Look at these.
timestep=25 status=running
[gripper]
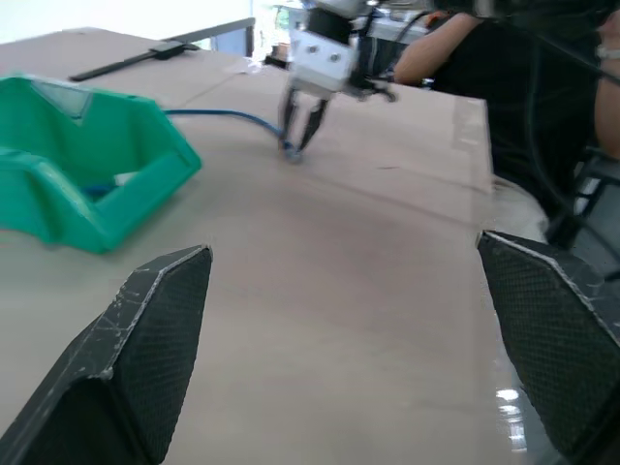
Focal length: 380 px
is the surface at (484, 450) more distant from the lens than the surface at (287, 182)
No
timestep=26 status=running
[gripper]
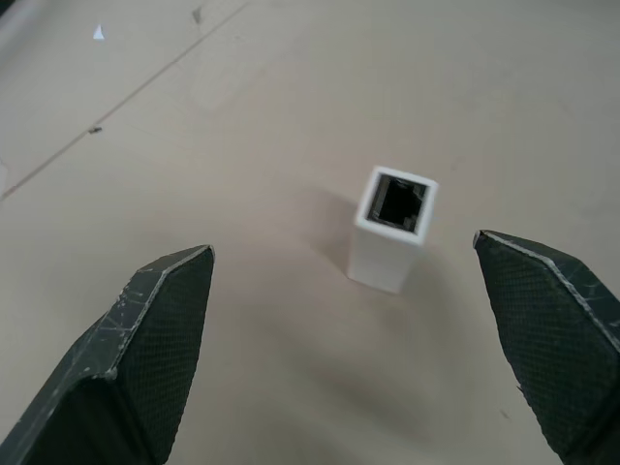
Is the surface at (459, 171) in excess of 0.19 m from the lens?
No
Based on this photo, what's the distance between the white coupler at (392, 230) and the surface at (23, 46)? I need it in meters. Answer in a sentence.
The 3D distance between the white coupler at (392, 230) and the surface at (23, 46) comes to 0.237 m.
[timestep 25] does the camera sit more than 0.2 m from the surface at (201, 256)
No
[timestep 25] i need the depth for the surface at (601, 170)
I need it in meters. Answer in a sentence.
Looking through the camera, the surface at (601, 170) is about 0.797 m away.
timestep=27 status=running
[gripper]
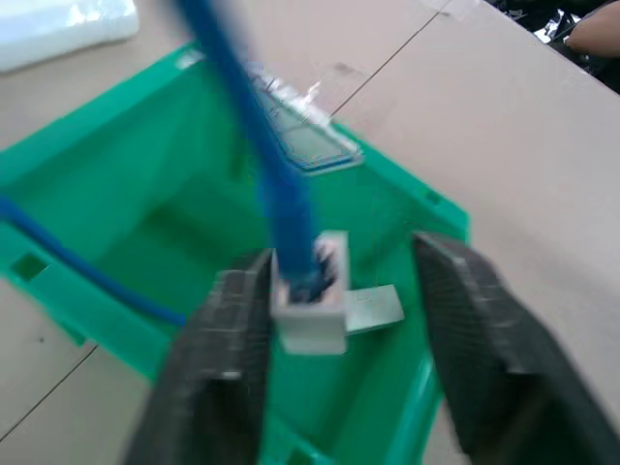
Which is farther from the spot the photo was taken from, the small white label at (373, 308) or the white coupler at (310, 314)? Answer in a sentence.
Comparing how far the small white label at (373, 308) and the white coupler at (310, 314) are from the camera, the farther is the small white label.
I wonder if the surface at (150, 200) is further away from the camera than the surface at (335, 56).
No
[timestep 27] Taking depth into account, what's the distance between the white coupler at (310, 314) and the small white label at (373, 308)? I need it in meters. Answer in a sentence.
The vector from the white coupler at (310, 314) to the small white label at (373, 308) has a length of 0.108 m.
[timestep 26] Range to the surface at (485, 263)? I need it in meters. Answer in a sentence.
From the lens, the surface at (485, 263) is about 0.095 m away.
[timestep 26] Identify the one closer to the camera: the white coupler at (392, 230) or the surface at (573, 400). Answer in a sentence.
Comparing the white coupler at (392, 230) with the surface at (573, 400), the nearer to the camera is the surface at (573, 400).
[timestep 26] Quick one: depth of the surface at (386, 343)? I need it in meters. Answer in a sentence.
In camera coordinates, the surface at (386, 343) has a depth of 0.113 m.
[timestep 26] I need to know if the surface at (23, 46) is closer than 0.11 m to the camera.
No
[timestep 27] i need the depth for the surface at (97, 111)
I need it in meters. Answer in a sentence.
The range from the camera to the surface at (97, 111) is 0.146 m.
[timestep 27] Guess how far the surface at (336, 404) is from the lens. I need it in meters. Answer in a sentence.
The z-distance from the camera to the surface at (336, 404) is 0.181 m.
